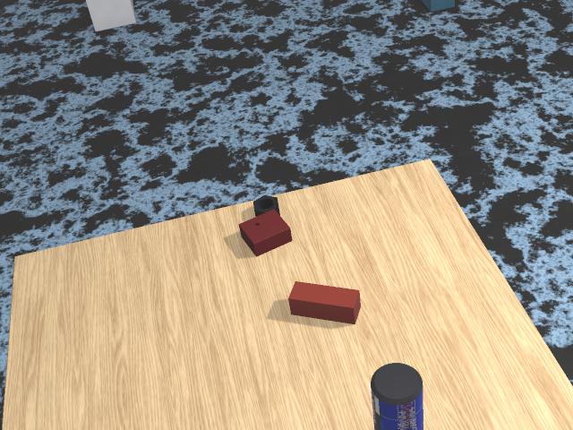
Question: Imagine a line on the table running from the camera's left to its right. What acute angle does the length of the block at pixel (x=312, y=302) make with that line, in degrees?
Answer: Approximately 18 deg.

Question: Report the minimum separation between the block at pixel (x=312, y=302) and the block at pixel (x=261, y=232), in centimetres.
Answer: Approximately 10.7 centimeters.

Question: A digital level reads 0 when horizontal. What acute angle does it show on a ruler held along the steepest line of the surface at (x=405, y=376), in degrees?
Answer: Approximately 0 deg.

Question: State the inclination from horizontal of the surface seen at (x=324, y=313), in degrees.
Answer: Approximately 90 deg.

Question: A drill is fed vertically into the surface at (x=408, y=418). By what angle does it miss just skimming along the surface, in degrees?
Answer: Approximately 0 deg.

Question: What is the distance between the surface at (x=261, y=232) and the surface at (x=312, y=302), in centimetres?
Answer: Approximately 16.9 centimeters.

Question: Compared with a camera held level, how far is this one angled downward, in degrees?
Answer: Approximately 40 deg.

